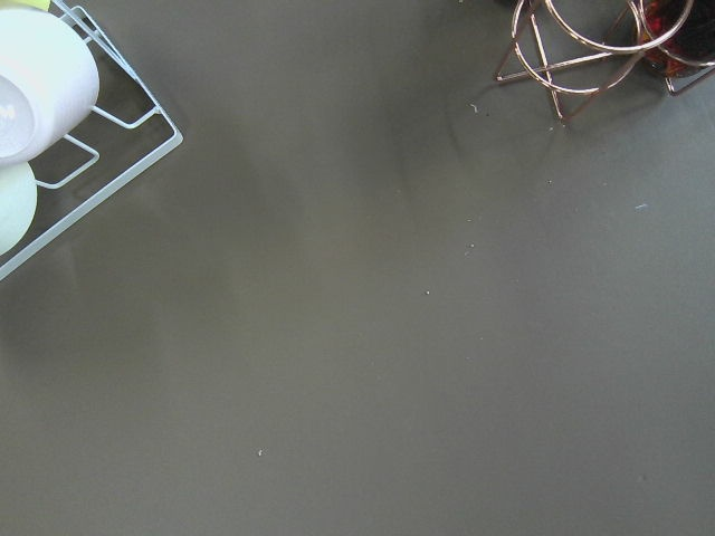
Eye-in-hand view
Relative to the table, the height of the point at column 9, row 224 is 9.6cm.
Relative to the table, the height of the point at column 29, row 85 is 15.3cm.
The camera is 39.4cm above the table.
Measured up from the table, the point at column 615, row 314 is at 0.0cm.
